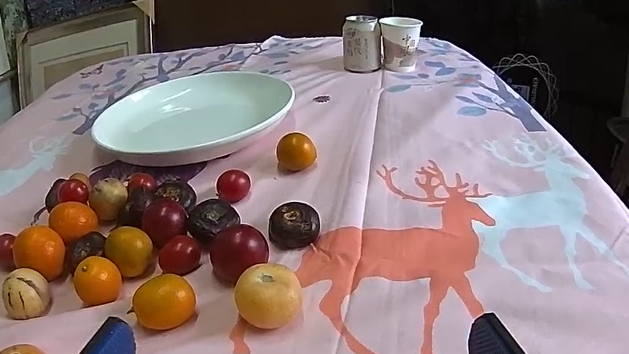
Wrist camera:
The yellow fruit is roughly 1.6 inches across.
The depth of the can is 25.3 inches.
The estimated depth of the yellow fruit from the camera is 9.3 inches.
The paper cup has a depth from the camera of 24.8 inches.
